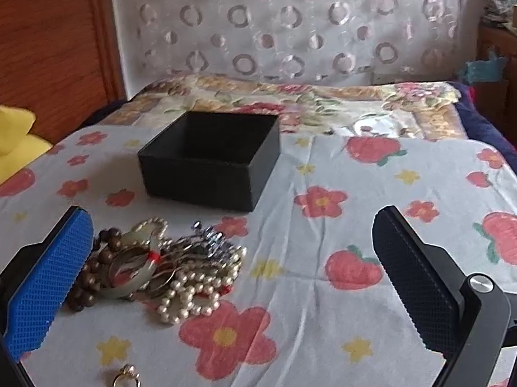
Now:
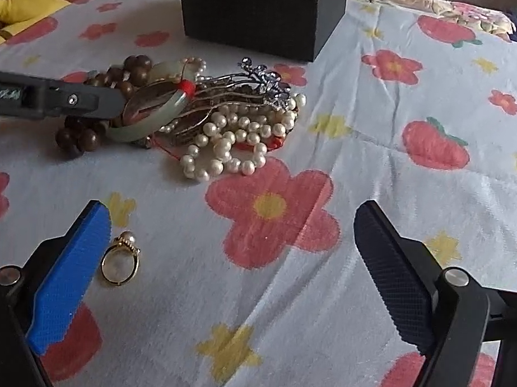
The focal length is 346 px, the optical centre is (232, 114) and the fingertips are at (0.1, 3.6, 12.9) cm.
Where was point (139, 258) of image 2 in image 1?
[139, 380]
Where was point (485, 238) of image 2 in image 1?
[394, 335]
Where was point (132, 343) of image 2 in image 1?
out of view
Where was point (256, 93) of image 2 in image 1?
[207, 253]
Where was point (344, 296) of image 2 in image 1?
out of view
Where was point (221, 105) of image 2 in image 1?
[182, 266]
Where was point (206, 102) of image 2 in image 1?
[170, 264]
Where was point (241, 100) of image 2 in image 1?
[196, 260]
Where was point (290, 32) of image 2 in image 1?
[231, 191]
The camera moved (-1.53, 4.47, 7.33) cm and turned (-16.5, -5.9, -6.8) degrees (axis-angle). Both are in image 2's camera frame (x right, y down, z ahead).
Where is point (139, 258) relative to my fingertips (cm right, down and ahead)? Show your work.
Same point in image 1: (139, 380)
Lens distortion: too large to triangulate
Depth ≈ 14.5 cm
Right of the camera ≈ -4.3 cm
Down from the camera ≈ 6.6 cm
Offset = (right, down, depth) - fingertips = (-4.3, 6.6, 14.5) - (0.1, 3.6, 12.9) = (-4.4, 3.0, 1.6) cm
Between the fingers? no
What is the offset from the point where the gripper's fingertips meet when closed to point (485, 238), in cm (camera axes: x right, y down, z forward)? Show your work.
Same point in image 1: (394, 335)
Lens distortion: too large to triangulate
Depth ≈ 13.6 cm
Right of the camera ≈ 13.2 cm
Down from the camera ≈ 6.5 cm
Offset = (right, down, depth) - fingertips = (13.2, 6.5, 13.6) - (0.1, 3.6, 12.9) = (13.1, 2.9, 0.7) cm
Between the fingers? no
